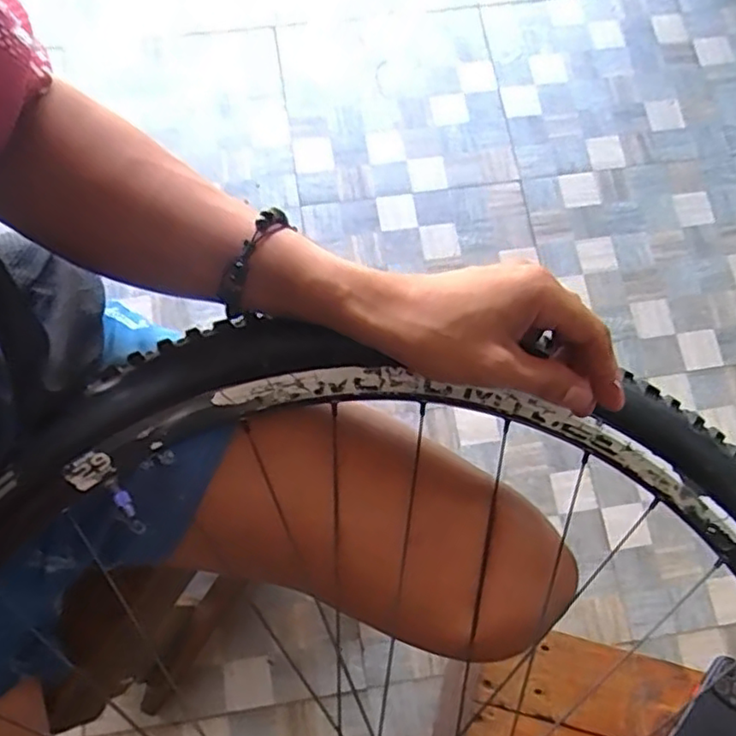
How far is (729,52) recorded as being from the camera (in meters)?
1.317

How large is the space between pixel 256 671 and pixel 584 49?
1300 mm

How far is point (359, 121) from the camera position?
4.146 feet

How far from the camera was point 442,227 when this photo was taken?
3.940 feet

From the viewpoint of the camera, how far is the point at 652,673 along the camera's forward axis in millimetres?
707

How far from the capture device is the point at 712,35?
1391 mm

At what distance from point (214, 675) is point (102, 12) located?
1292mm

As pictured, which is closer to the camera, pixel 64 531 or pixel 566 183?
pixel 64 531

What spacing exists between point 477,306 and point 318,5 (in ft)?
3.989

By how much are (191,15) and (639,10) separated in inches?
35.93

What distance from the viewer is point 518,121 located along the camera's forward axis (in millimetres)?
1271

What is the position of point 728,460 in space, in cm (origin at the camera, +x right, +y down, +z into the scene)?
(24.5, 6.3, 42.0)

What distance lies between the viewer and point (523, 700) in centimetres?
69.7

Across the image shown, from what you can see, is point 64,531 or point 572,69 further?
point 572,69

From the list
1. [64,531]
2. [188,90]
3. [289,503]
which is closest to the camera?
[289,503]

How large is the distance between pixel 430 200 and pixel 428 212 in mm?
22

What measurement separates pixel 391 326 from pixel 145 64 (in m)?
1.210

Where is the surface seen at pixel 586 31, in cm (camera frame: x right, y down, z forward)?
(44.5, -67.7, 133.8)

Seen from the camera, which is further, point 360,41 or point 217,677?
point 360,41

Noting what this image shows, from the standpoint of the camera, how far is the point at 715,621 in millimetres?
940

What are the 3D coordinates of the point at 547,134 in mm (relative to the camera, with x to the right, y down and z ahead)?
(347, -445, 1258)

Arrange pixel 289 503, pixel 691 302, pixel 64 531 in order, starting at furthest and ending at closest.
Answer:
pixel 691 302
pixel 64 531
pixel 289 503

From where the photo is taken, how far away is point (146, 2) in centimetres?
137.5
